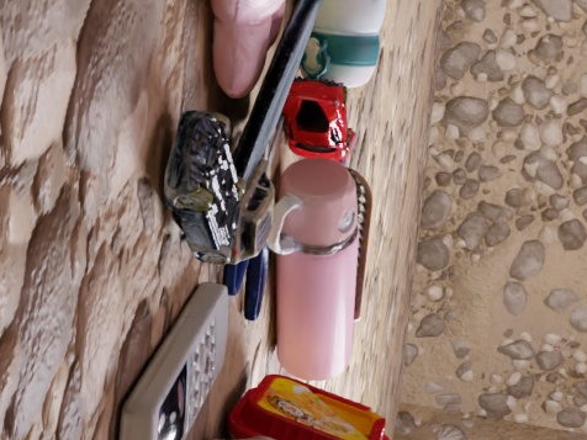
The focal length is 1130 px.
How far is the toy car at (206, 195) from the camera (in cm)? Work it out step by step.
Opposite edges: (201, 110), (201, 260)
Real span across the view ≈ 7.6 cm
Span in pixels = 260 - 110 = 150 px
Depth = focal length · real span / span in pixels = 1130 · 7.6 / 150 = 57.3 cm
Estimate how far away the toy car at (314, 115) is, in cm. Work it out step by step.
Opposite edges: (317, 79), (317, 158)
Real span across the view ≈ 6.0 cm
Span in pixels = 158 - 79 = 79 px
Depth = focal length · real span / span in pixels = 1130 · 6.0 / 79 = 85.8 cm
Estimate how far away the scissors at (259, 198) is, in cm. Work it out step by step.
Opposite edges: (278, 122), (259, 316)
Real span across the view ≈ 13.4 cm
Span in pixels = √((278 - 259)² + (316 - 122)²) = 195 px
Depth = focal length · real span / span in pixels = 1130 · 13.4 / 195 = 77.7 cm
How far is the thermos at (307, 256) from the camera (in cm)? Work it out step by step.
Opposite edges: (315, 158), (308, 380)
Real span across the view ≈ 17.8 cm
Span in pixels = √((315 - 308)² + (380 - 158)²) = 222 px
Depth = focal length · real span / span in pixels = 1130 · 17.8 / 222 = 90.6 cm
